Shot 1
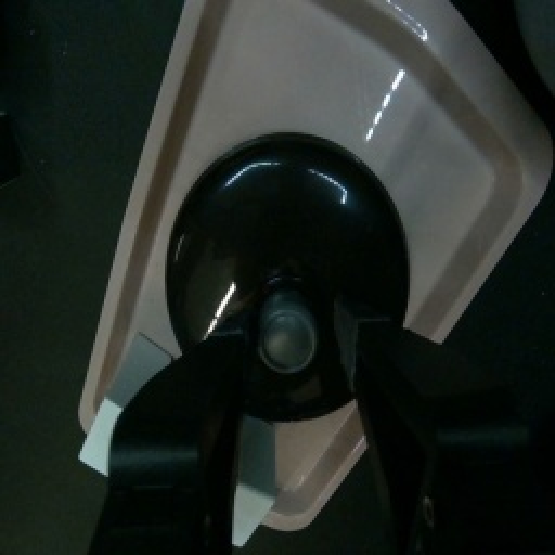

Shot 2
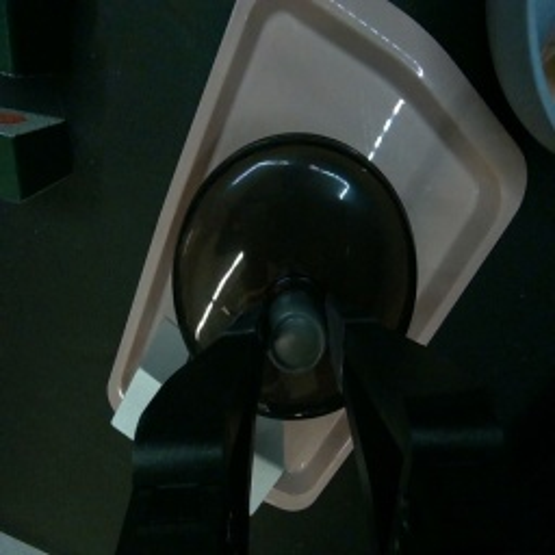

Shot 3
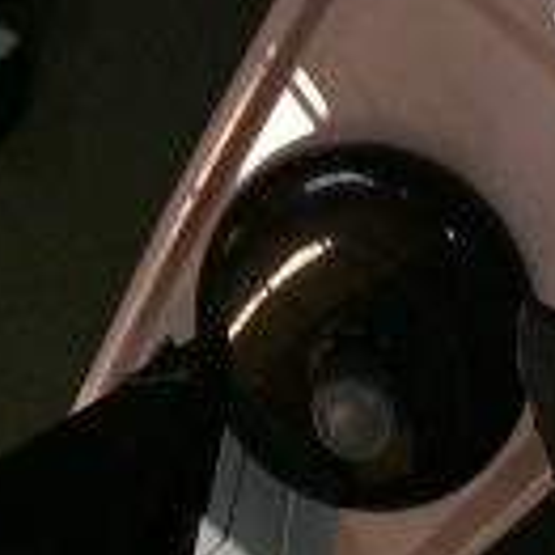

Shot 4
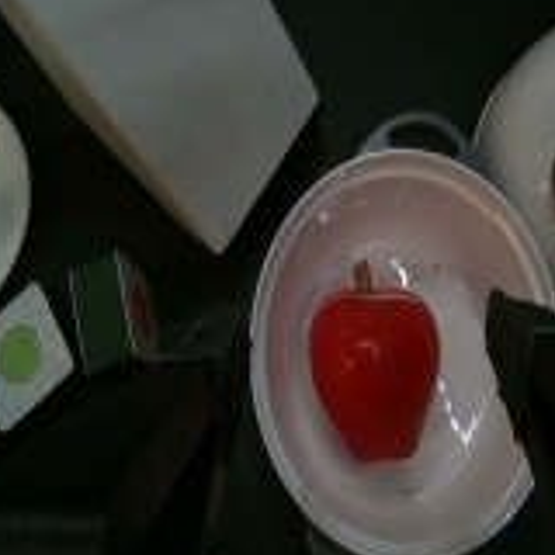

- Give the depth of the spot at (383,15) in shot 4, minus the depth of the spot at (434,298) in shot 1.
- 20.3 centimetres.
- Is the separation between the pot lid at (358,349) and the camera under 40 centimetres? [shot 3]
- Yes.
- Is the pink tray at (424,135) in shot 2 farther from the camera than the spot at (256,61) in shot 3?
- No.
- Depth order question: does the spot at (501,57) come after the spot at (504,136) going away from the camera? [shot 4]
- Yes.
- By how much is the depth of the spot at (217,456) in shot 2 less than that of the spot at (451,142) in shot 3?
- 12.2 centimetres.
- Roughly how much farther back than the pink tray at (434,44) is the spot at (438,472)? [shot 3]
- 4.5 centimetres.
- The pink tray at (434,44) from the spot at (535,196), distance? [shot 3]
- 4.6 centimetres.
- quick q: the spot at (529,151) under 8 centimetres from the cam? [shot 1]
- No.
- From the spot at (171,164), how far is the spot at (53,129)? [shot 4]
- 13.5 centimetres.
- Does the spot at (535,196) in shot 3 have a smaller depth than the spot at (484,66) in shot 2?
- No.
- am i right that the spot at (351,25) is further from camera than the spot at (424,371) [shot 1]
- Yes.
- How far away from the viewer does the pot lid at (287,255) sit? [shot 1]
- 14.3 centimetres.
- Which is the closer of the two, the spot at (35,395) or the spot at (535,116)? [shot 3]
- The spot at (535,116).
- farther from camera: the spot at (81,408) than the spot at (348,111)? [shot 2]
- Yes.
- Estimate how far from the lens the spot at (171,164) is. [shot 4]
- 29.2 centimetres.
